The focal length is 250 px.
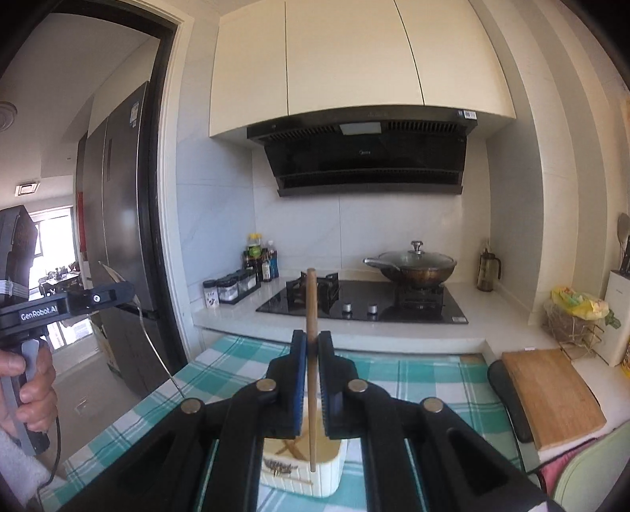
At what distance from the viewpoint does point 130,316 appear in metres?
0.937

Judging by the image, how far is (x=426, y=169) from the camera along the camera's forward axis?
3.006 ft

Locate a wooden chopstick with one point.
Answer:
[311,355]

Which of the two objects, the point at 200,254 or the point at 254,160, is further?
the point at 254,160

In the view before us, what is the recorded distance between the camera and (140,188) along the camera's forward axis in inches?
29.45

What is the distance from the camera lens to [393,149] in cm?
90.5

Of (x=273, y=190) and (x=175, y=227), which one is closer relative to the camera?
(x=175, y=227)

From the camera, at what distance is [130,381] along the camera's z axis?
3.810 ft

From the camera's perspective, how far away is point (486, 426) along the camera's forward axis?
1.024 feet

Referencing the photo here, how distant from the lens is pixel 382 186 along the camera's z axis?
1.027m

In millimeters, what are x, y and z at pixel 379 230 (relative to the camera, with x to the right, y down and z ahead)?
(314, -125, 1161)

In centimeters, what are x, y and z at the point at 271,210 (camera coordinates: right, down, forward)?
(-23.6, -24.9, 129.9)

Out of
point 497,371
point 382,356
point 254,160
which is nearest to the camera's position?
point 497,371

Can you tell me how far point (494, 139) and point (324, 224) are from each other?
0.971 m

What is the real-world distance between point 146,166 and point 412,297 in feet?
3.621

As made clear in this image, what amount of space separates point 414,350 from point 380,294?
1.209ft

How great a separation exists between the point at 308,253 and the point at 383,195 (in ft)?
1.607

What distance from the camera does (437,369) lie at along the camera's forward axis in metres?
0.541
